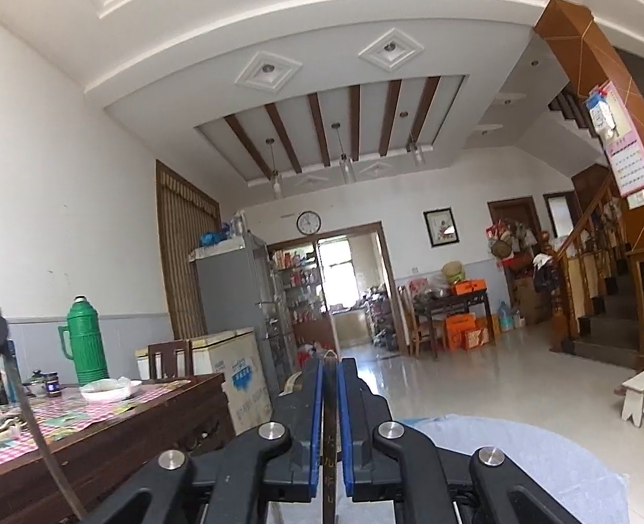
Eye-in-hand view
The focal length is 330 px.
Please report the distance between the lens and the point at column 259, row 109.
2706 millimeters
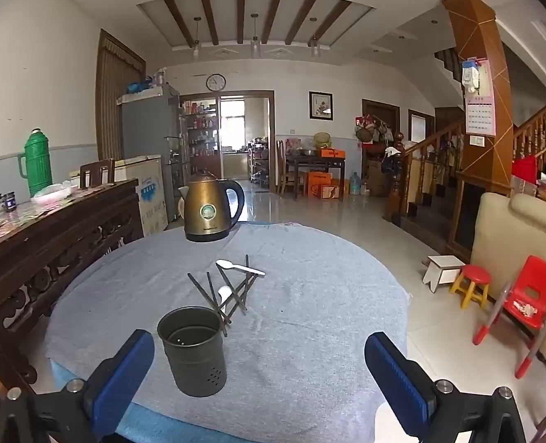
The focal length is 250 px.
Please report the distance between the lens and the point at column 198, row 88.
4129 millimeters
